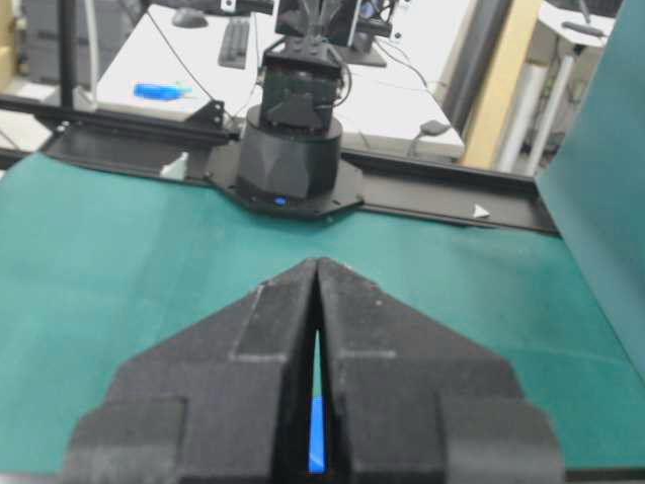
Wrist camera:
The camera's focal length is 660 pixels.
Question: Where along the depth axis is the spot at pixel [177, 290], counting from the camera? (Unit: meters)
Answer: 0.538 m

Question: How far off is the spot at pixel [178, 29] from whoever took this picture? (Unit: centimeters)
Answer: 131.6 cm

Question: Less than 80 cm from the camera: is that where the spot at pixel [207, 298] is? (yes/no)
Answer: yes

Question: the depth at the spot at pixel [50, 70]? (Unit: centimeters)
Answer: 264.4 cm

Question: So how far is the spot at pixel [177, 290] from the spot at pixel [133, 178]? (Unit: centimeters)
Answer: 21.2 cm

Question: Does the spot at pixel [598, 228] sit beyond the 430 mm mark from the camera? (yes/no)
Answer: yes

